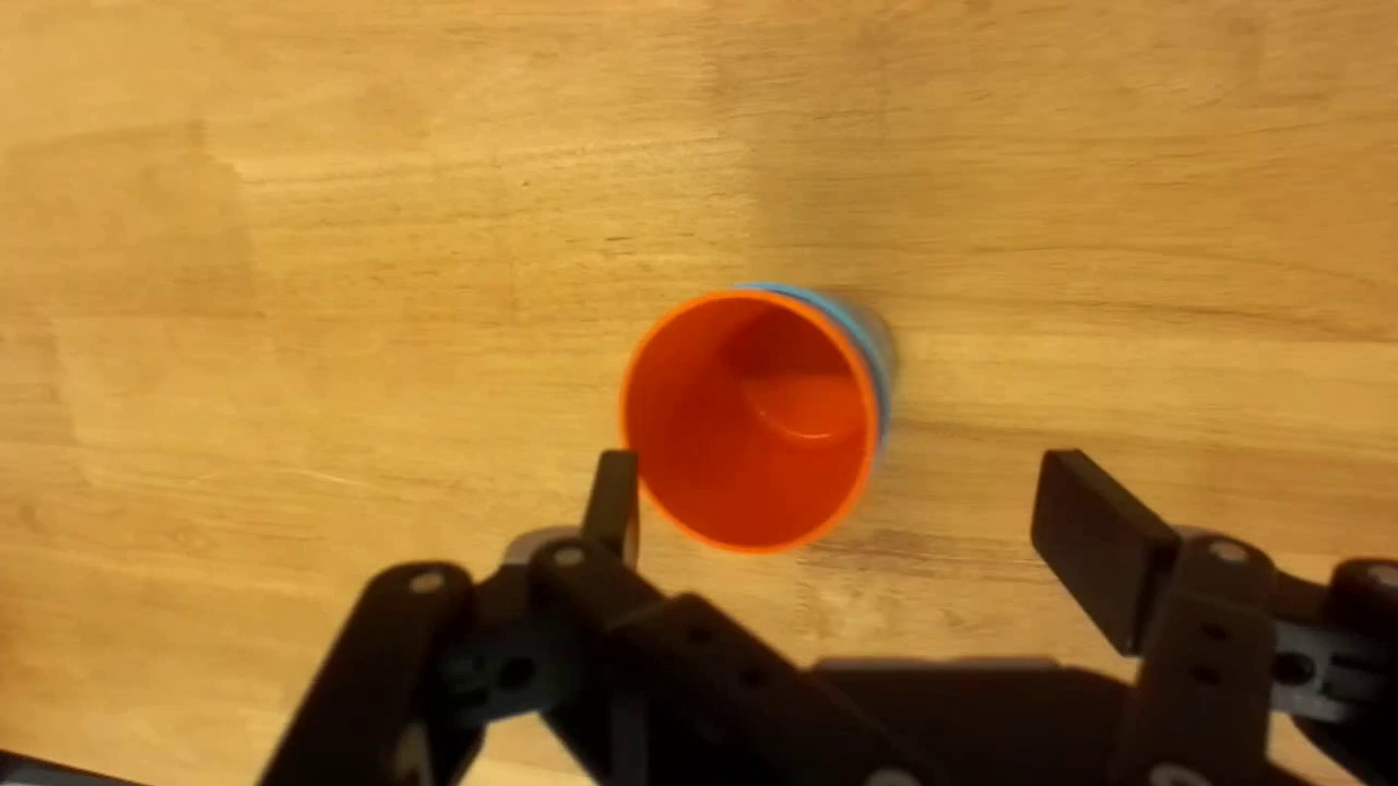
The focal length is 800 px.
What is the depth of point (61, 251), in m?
0.441
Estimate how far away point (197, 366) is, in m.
0.427
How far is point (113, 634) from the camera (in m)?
0.495
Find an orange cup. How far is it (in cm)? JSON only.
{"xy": [753, 419], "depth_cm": 32.0}
